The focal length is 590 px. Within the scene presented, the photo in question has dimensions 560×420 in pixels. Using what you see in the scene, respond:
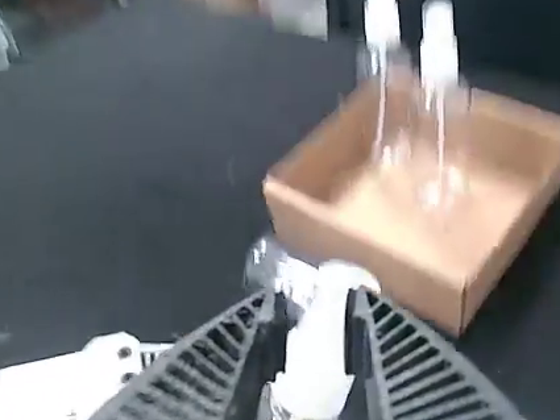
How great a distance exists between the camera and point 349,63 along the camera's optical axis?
1.735 ft

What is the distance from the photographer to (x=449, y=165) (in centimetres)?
42.1

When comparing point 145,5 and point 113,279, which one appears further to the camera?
point 145,5

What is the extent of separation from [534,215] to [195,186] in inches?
9.78

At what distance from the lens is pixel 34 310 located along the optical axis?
42.0 cm

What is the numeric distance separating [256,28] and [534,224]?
0.350 metres

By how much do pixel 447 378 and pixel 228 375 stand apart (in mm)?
37

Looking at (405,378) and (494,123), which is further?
(494,123)

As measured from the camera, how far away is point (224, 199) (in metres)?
0.450

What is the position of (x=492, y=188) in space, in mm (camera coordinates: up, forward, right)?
(15, 400, 147)

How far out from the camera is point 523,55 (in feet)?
2.316

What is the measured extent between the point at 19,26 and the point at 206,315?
6.097 ft

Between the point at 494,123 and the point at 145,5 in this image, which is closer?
the point at 494,123

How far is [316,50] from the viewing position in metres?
0.551

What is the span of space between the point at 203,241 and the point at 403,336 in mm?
324

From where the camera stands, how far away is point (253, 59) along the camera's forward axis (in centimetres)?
56.0

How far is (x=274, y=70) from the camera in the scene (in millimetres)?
543

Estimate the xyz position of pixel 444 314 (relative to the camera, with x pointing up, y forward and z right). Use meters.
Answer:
(-0.060, 0.337, 0.095)

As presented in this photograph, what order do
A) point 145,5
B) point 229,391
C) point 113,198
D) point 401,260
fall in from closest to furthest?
1. point 229,391
2. point 401,260
3. point 113,198
4. point 145,5

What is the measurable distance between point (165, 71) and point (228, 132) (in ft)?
0.394

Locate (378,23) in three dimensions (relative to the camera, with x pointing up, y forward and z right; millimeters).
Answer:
(123, 384, 65)

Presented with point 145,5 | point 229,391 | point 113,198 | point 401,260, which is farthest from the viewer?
point 145,5

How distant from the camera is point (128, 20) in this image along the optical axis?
2.135 feet
